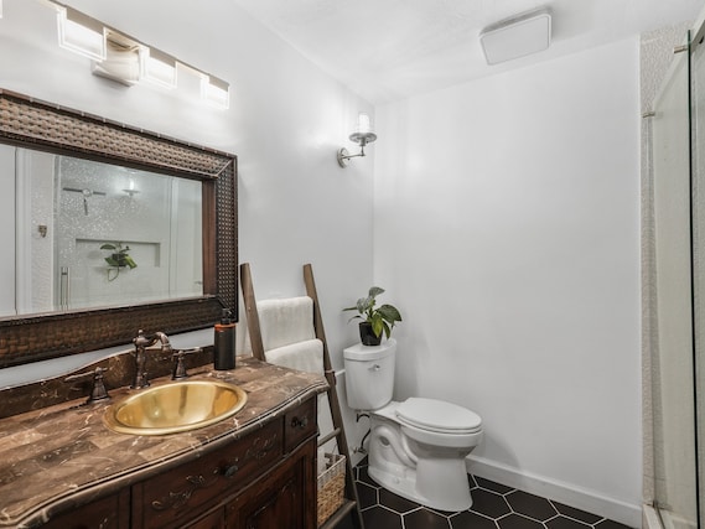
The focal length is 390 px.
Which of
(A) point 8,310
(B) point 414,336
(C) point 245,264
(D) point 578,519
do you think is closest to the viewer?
(A) point 8,310

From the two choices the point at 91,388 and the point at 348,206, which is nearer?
the point at 91,388

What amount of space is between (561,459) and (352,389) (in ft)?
3.86

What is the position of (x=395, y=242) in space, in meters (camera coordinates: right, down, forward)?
(0.29, -0.15, 2.65)

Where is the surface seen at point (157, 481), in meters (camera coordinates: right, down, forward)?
(-0.42, 0.46, 0.81)

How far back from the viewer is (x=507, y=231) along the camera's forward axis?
229 cm

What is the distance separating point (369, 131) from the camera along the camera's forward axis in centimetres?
214

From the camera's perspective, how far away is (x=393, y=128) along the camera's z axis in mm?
2678

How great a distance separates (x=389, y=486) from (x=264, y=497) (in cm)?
131

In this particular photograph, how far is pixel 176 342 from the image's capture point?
141cm

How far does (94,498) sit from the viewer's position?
697mm

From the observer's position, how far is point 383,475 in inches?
88.8

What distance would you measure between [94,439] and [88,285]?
1.61ft

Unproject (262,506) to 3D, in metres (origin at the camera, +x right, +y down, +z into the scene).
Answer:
(-0.26, 0.69, 1.10)

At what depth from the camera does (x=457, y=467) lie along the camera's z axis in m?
2.04

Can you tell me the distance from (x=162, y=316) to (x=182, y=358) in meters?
0.17

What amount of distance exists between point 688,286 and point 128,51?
6.79 ft

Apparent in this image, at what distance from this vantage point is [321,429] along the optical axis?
200 cm

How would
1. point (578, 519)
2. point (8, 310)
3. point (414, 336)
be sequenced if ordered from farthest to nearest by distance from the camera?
point (414, 336) > point (578, 519) > point (8, 310)

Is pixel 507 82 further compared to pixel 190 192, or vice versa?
pixel 507 82

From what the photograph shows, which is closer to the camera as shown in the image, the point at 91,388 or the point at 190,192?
the point at 91,388

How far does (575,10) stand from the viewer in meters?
1.76

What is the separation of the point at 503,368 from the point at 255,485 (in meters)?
1.69
